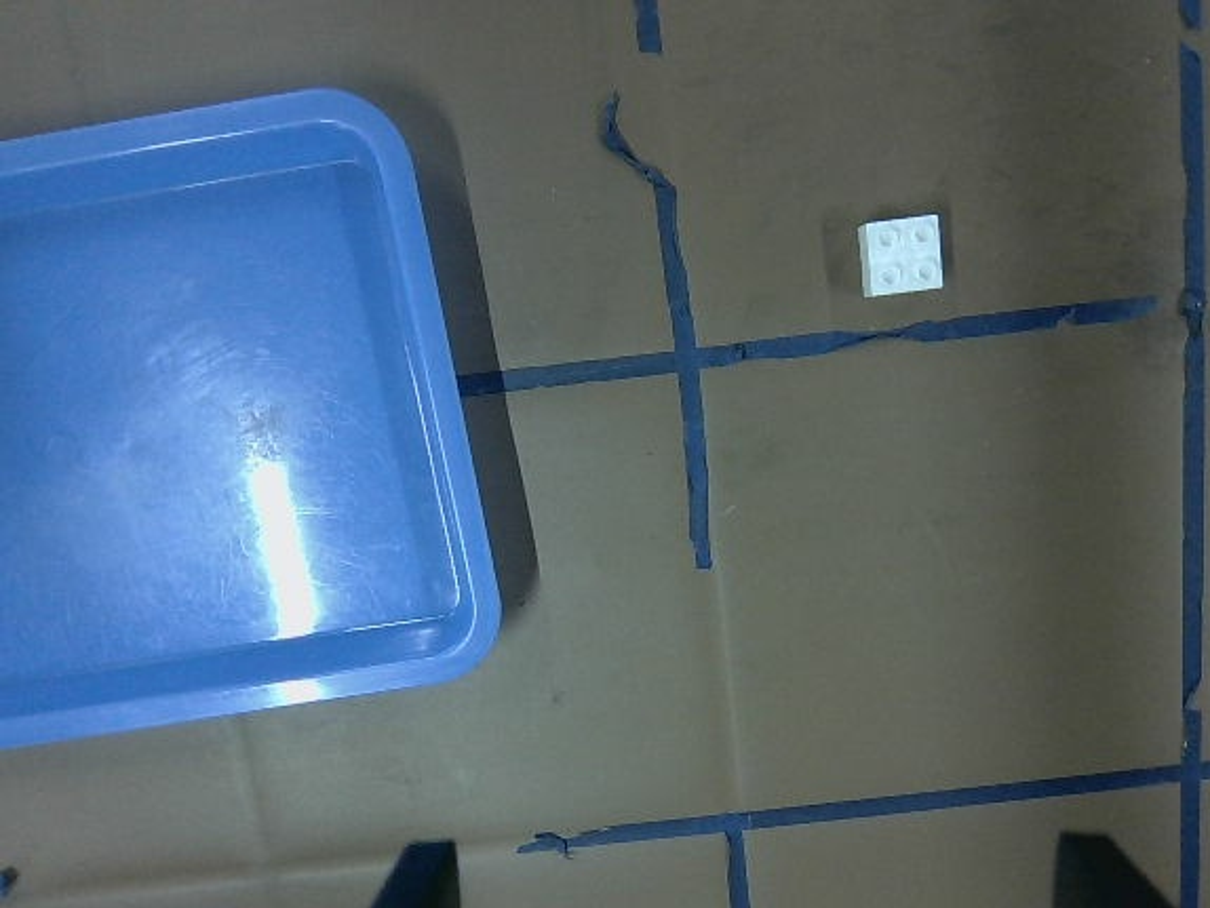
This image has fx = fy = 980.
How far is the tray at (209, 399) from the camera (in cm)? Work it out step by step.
Real span ≈ 26.4 cm
Opposite edges: (163, 117), (256, 710)
Span in pixels = √((256 − 163)² + (710 − 117)²) = 600 px
Depth = focal length × real span / span in pixels = 980 × 26.4 / 600 = 43.1 cm
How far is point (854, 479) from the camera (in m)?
0.469
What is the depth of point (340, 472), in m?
0.466
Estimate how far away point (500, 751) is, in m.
0.498
